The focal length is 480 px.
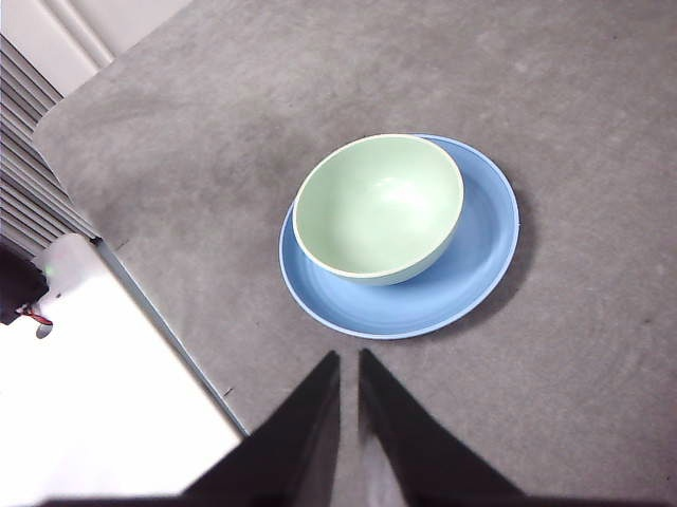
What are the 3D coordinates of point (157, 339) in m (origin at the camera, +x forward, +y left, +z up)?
(0.431, 0.171, -0.079)

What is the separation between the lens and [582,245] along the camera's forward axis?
36.5 centimetres

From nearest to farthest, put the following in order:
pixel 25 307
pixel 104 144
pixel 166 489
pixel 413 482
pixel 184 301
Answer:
pixel 413 482
pixel 166 489
pixel 184 301
pixel 25 307
pixel 104 144

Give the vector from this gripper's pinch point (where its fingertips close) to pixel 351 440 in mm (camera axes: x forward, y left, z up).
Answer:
(216, -2, -105)

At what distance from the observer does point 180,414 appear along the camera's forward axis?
386 millimetres

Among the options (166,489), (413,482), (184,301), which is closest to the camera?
(413,482)

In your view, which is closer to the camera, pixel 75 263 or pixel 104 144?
pixel 75 263

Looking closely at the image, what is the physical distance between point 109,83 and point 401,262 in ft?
1.760

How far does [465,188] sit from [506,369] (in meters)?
0.160

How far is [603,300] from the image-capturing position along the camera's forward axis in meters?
0.339

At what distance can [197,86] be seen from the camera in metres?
0.616

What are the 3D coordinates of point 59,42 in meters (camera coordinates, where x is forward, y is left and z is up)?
(1.240, 0.746, 0.545)

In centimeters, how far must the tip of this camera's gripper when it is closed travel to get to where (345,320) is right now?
25.2

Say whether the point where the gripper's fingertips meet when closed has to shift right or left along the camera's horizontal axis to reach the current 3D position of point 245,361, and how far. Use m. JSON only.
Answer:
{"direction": "left", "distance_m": 0.084}

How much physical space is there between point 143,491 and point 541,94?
0.482 metres

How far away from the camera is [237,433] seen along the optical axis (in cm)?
36.6

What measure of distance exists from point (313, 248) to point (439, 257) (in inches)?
4.05

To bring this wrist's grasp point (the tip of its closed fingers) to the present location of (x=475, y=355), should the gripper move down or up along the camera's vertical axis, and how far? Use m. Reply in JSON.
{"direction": "down", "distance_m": 0.045}

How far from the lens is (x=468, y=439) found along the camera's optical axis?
317mm

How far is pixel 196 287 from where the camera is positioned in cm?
44.8

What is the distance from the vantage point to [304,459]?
7.5cm

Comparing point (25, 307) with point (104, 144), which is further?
point (104, 144)

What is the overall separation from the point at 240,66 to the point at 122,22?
884 millimetres

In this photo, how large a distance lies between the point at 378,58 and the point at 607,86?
0.240 meters

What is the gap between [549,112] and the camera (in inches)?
17.31

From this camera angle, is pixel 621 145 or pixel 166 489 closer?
pixel 166 489

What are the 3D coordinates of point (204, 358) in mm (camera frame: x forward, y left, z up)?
(407, 121, -91)
